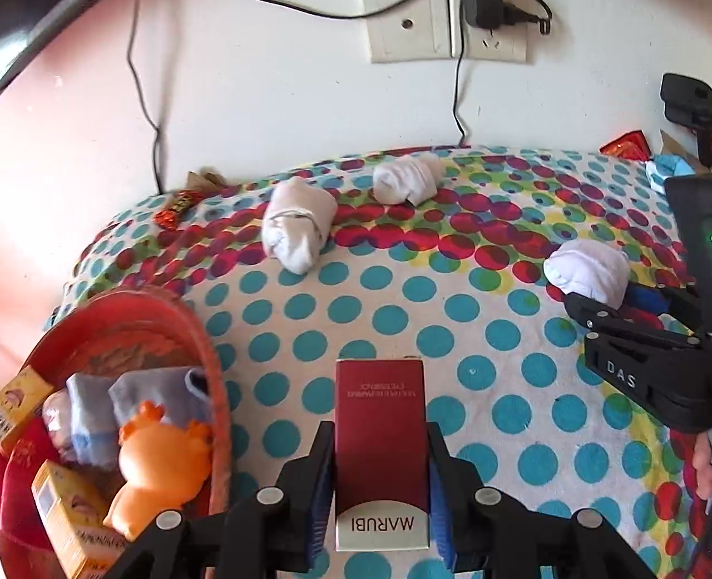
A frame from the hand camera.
From where this photo was taken, how far away is the orange toy at pixel (157, 472)? 13.0 centimetres
Please tell me the depth of the dark red box marked MARUBI at pixel (380, 445) as seen from the camera. 9.0 centimetres
Do you think the red basket at pixel (205, 345) or the wall at pixel (291, 94) is closer to the camera? the red basket
What's the straight distance from the dark red box marked MARUBI at pixel (380, 445) over to the wall at pixel (291, 94)? 35.3 centimetres
point (279, 451) further than 42 centimetres from cam no
Give me the range from the camera to point (369, 524). 7.9 centimetres
distance camera point (473, 528) 6.1 centimetres
